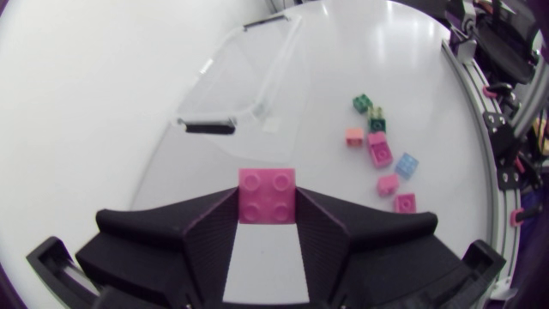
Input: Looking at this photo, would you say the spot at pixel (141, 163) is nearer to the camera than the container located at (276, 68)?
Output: no
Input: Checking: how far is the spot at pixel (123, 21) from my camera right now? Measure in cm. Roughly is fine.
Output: 42 cm
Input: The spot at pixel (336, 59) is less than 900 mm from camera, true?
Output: yes
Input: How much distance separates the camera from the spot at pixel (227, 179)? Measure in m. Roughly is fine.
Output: 0.40 m
